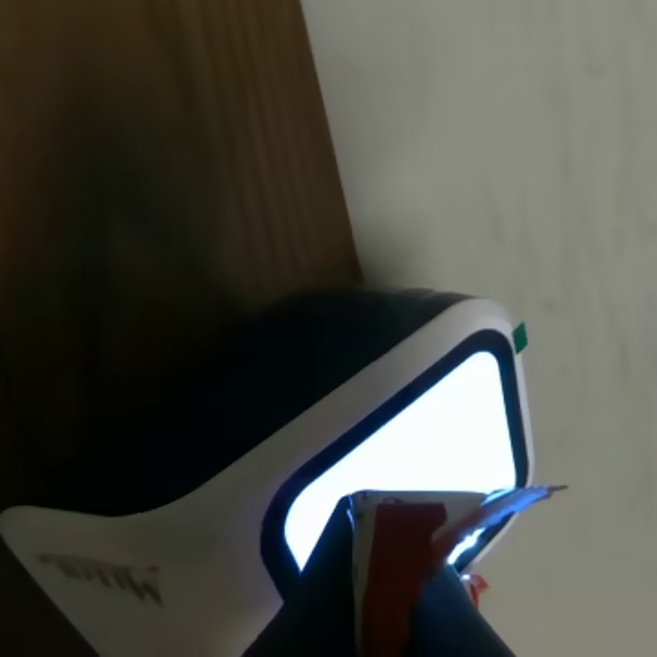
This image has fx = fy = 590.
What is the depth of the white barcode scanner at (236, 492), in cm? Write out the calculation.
Physical span ≈ 13.2 cm
Edges: (53, 600), (521, 325)
Apparent span = √((521 - 53)² + (600 - 325)²) = 543 px
Distance from the camera = focal length · physical span / apparent span = 590 · 13.2 / 543 = 14.3 cm
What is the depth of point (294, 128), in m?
0.21
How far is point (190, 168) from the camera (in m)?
0.17
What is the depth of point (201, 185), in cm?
18.0
